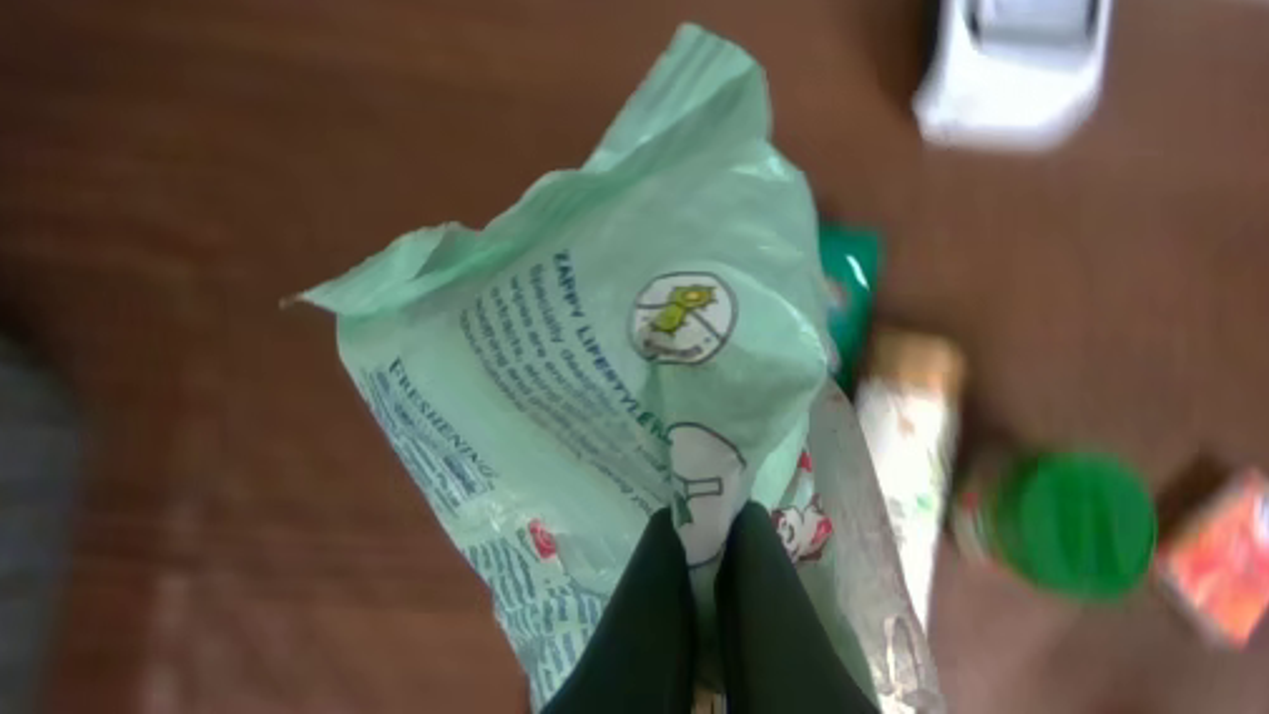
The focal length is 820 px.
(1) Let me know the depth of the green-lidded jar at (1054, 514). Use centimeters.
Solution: 35.8 centimeters.
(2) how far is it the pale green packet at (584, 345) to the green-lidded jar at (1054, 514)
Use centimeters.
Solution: 32.2 centimeters.
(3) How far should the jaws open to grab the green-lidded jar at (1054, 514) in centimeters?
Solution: 5.9 centimeters.
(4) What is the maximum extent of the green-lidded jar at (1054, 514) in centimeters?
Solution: 9.2 centimeters.
